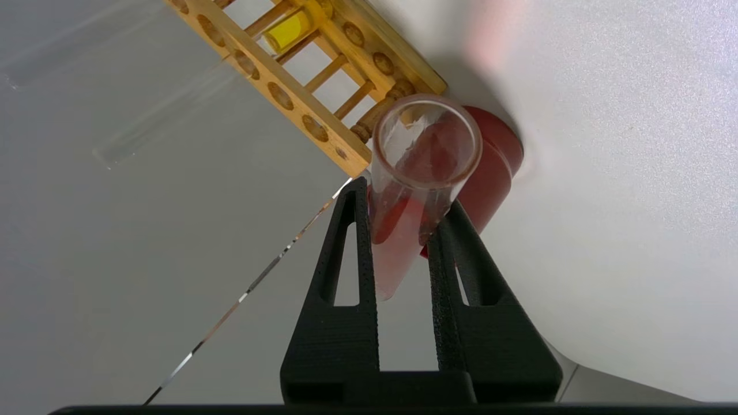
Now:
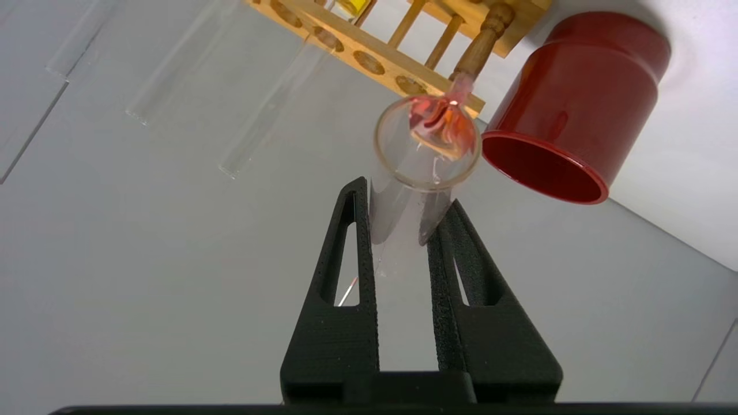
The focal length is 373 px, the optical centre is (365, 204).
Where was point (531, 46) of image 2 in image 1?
[426, 123]
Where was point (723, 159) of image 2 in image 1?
[553, 249]
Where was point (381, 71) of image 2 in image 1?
[291, 107]
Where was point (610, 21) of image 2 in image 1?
[484, 117]
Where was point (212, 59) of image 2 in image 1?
[121, 55]
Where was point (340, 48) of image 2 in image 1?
[256, 76]
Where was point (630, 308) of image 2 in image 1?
hidden
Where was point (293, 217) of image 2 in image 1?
[170, 237]
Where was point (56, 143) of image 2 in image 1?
out of view
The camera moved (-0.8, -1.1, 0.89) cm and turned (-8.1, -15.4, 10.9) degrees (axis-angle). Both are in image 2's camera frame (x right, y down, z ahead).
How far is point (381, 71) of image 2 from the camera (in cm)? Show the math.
Same point in image 1: (291, 107)
Lens distortion: small
With the camera's turn undone = (291, 107) rotated by (8.1, 15.4, -10.9) degrees = (368, 58)
Disparity in x = 368 − 381 = -13 px
Pixels from centre = 368 − 365 = 3 px
Depth = (focal length × move right − pixels from centre × move ahead) ÷ disparity = (373 × (-0.8) − 3 × 0.89) ÷ (-13) = (-298.4 − 2.67) ÷ (-13) = -301.07 ÷ (-13) = 23.2 cm
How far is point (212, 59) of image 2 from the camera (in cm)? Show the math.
Same point in image 1: (121, 55)
Lens distortion: small
With the camera's turn undone = (121, 55) rotated by (8.1, 15.4, -10.9) degrees = (211, 53)
Disparity in y = 53 − 59 = -6 px, too small to triangulate
Estimated depth ≈ 43.7 cm
